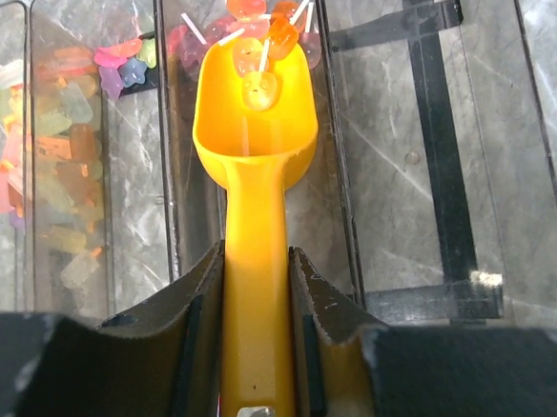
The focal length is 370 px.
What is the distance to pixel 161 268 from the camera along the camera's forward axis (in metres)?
0.236

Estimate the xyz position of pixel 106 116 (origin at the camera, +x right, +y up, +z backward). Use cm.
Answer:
(-12.0, 6.4, -25.8)

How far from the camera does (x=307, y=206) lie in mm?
220

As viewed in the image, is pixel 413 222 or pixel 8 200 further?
pixel 8 200

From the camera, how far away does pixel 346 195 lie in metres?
0.215

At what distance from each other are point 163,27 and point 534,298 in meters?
0.264

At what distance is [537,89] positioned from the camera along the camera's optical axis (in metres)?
0.199

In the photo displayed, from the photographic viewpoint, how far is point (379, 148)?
214mm

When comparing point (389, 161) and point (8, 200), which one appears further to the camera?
point (8, 200)

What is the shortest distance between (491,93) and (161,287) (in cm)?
22.4

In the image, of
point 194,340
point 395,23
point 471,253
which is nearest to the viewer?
point 194,340

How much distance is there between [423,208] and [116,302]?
0.649ft

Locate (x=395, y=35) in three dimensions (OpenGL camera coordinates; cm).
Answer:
(6.9, 10.2, -21.9)

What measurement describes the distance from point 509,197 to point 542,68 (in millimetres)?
73

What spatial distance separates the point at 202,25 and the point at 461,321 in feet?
0.790

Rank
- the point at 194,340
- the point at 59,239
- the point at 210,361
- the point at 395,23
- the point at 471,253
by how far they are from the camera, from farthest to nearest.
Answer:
the point at 59,239 → the point at 395,23 → the point at 471,253 → the point at 210,361 → the point at 194,340

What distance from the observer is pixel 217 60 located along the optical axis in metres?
0.217

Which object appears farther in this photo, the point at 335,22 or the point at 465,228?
the point at 335,22

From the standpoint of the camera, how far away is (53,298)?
0.825ft

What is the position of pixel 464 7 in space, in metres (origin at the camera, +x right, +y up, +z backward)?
(0.106, 0.116, -0.213)

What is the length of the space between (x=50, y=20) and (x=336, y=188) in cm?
25.2

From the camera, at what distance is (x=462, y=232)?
0.655 feet

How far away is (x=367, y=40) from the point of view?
0.731 ft
